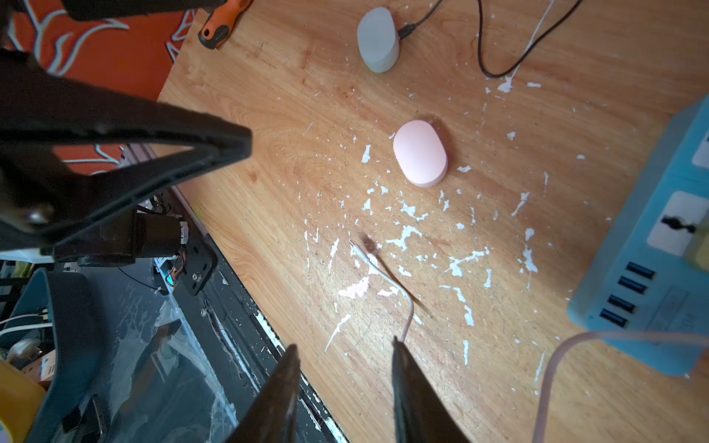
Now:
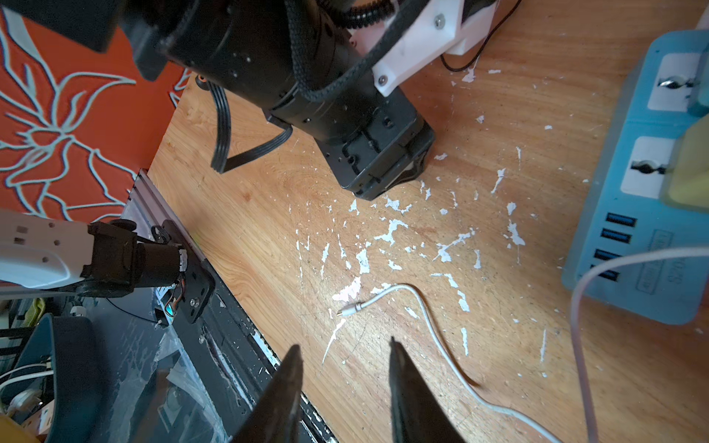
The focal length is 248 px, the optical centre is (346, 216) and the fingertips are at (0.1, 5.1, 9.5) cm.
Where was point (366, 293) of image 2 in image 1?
[373, 294]
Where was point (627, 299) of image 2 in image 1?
[628, 344]
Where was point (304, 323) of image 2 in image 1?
[309, 313]
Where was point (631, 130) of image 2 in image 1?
[669, 182]
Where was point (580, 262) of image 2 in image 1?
[593, 305]
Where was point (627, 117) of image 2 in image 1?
[668, 168]
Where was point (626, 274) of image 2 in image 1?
[634, 322]
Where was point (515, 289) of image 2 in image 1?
[521, 313]
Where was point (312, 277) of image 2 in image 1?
[319, 269]
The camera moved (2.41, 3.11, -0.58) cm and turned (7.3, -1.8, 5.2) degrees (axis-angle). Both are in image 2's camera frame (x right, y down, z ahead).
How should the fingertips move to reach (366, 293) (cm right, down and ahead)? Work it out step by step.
In image 1: (373, 294)
Lens distortion: small
With the camera's turn undone = (373, 294) rotated by (-7.3, 1.8, -5.2) degrees = (391, 327)
Parallax in y = 327 - 293 = 34 px
Pixels from centre = 327 - 216 = 111 px
Depth = (focal length × move down - pixels from centre × move ahead) / parallax = (248 × 3.11 - 111 × (-0.58)) / 34 = (771.28 - (-64.38)) / 34 = 835.66 / 34 = 24.6 cm
Right of the camera ≈ 2.0 cm
Down from the camera ≈ 7.2 cm
From the fingertips = (right, down, depth) - fingertips = (2.0, 7.2, 24.6) - (0.1, 5.1, 9.5) = (1.9, 2.1, 15.1) cm
Between the fingers? no
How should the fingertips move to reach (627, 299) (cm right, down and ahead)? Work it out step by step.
In image 1: (628, 344)
Lens distortion: small
With the camera's turn undone = (628, 344) rotated by (-7.3, 1.8, -5.2) degrees = (682, 363)
Parallax in y = 363 - 299 = 64 px
Pixels from centre = 363 - 216 = 147 px
Depth = (focal length × move down - pixels from centre × move ahead) / parallax = (248 × 3.11 - 147 × (-0.58)) / 64 = (771.28 - (-85.26)) / 64 = 856.54 / 64 = 13.4 cm
Right of the camera ≈ 15.2 cm
Down from the camera ≈ 4.2 cm
From the fingertips = (right, down, depth) - fingertips = (15.2, 4.2, 13.4) - (0.1, 5.1, 9.5) = (15.1, -0.9, 3.9) cm
Between the fingers? no
